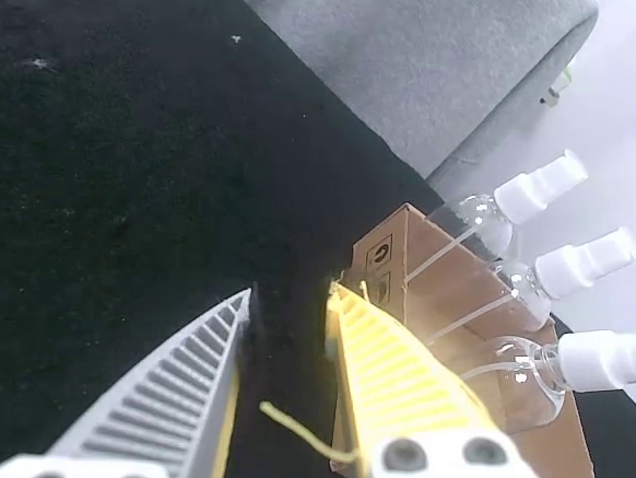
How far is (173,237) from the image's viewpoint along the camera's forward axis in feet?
0.817

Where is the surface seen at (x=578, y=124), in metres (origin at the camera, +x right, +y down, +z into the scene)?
(0.834, -0.368, 1.594)

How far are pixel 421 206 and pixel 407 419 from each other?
0.364m

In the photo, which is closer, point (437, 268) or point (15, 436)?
point (15, 436)

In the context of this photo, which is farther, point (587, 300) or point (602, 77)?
point (602, 77)

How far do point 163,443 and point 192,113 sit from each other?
261 millimetres

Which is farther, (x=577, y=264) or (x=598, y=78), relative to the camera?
(x=598, y=78)

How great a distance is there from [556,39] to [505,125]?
12.0cm

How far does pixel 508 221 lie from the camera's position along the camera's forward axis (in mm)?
269

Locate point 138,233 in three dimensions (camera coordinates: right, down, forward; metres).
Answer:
(-0.086, -0.003, 0.237)

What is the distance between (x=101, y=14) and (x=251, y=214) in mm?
153

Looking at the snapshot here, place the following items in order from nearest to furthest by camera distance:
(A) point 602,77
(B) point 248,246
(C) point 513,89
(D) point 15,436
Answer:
(D) point 15,436, (B) point 248,246, (C) point 513,89, (A) point 602,77

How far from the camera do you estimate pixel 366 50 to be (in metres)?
0.605

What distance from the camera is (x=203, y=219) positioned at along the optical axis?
26.9cm

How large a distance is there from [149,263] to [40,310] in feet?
0.170

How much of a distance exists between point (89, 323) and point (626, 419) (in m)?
0.512

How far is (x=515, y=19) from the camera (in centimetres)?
56.6

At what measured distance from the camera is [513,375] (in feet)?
0.763

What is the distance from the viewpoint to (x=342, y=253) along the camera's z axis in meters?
0.334

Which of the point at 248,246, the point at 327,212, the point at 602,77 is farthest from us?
the point at 602,77

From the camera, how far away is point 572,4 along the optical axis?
0.560m

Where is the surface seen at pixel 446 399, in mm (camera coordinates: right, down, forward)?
(24, 30, 94)

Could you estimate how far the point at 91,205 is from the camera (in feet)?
0.750
